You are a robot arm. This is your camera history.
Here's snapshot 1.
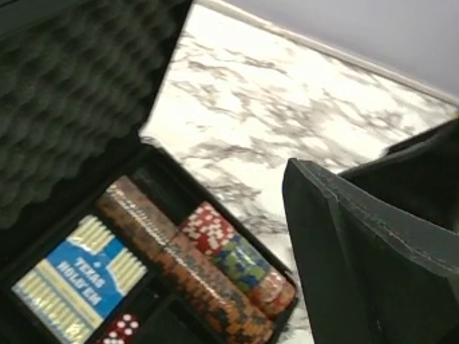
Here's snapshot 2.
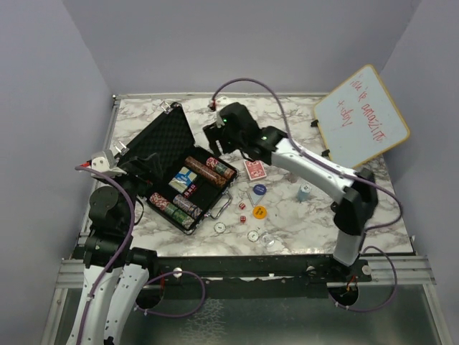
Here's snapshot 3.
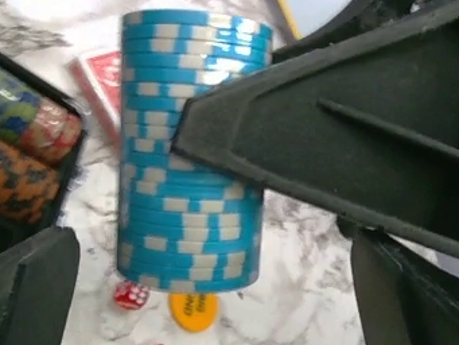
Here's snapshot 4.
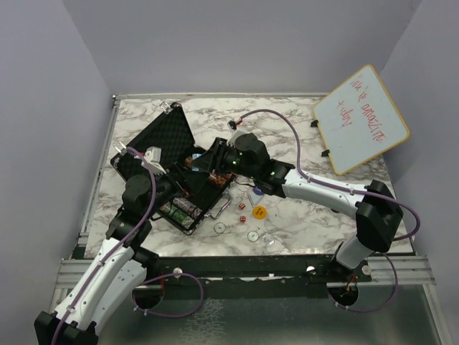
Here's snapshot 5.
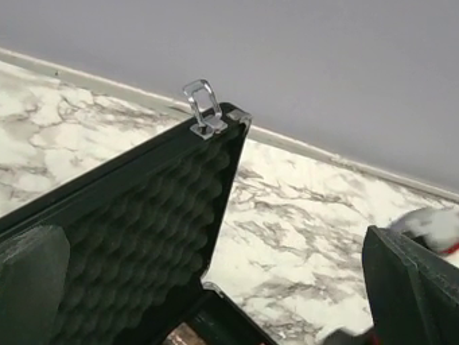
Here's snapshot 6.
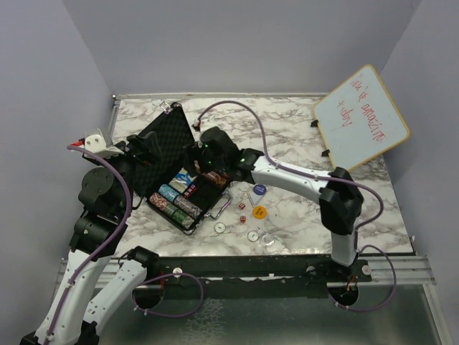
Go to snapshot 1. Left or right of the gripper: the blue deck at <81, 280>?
Left
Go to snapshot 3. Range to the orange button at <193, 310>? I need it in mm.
Approx. 421 mm
